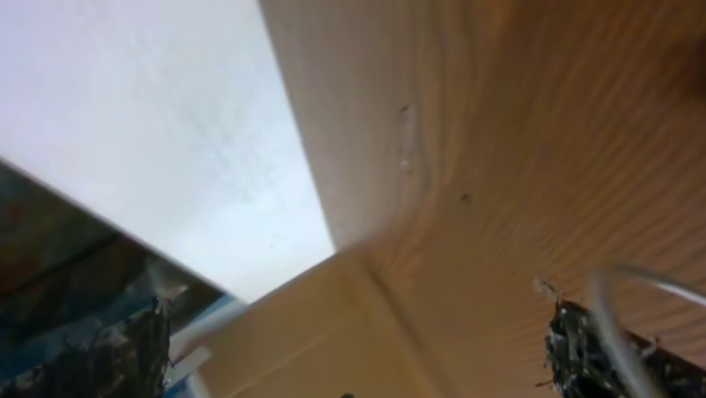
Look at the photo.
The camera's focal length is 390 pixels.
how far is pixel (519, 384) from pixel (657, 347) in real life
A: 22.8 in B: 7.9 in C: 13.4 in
B
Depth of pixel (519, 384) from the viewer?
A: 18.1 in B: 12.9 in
B
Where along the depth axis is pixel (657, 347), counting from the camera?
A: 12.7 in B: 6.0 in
B
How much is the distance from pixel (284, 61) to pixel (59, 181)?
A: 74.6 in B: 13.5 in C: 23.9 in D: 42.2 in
B
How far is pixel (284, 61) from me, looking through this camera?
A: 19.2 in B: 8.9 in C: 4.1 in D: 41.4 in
A
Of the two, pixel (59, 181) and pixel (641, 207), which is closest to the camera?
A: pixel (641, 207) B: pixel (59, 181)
A
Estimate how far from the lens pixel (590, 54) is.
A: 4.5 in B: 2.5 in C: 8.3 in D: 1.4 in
A
